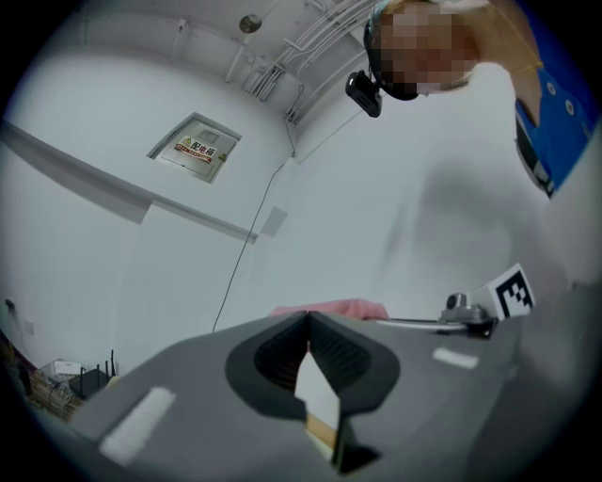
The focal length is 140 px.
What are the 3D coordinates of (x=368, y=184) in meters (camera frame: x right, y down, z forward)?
(0.236, -0.206, 0.473)

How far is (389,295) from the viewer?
30.4cm

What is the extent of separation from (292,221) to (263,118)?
1.235m

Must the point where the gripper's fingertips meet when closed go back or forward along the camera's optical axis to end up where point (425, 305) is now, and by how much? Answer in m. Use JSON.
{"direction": "forward", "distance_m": 0.122}

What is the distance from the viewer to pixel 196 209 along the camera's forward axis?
66.8 centimetres

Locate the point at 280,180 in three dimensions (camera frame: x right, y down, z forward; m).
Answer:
(-0.164, -0.440, 0.970)

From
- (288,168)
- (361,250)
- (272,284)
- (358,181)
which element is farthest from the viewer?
(288,168)

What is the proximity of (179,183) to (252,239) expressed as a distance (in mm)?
563

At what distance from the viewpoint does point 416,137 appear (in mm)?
354

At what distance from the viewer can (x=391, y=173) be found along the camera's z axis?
1.331 ft

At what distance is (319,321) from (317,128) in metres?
1.445

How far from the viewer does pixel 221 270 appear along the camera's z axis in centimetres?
73.3

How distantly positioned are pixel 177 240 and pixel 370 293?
903 mm

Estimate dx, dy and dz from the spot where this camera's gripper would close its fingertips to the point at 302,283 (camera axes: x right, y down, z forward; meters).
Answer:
(-0.013, 0.121, 0.455)

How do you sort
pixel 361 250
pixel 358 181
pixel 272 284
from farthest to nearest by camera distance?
1. pixel 272 284
2. pixel 358 181
3. pixel 361 250

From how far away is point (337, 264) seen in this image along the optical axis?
46.8 centimetres

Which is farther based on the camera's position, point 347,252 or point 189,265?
point 189,265

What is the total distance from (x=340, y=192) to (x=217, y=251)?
0.722 meters

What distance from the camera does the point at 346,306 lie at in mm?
157

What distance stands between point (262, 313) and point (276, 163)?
1.131m

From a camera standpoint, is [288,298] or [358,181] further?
[288,298]

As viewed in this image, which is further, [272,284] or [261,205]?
[261,205]

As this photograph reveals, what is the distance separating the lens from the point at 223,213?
765 mm

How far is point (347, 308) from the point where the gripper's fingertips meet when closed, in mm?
68

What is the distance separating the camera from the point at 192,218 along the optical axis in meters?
0.683

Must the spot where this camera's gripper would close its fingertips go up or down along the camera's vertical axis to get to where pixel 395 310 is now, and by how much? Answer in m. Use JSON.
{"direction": "down", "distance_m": 0.108}

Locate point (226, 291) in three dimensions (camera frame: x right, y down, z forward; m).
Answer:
(-0.437, 0.284, 0.721)
